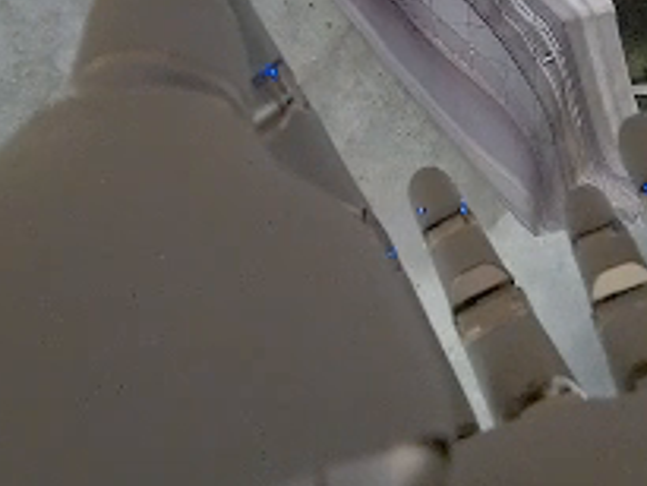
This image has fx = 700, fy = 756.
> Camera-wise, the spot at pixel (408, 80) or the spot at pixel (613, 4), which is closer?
the spot at pixel (613, 4)
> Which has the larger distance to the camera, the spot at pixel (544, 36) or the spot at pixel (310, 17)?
the spot at pixel (310, 17)
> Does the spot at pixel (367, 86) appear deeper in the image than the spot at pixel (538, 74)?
yes
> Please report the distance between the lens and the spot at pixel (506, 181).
95.7 cm
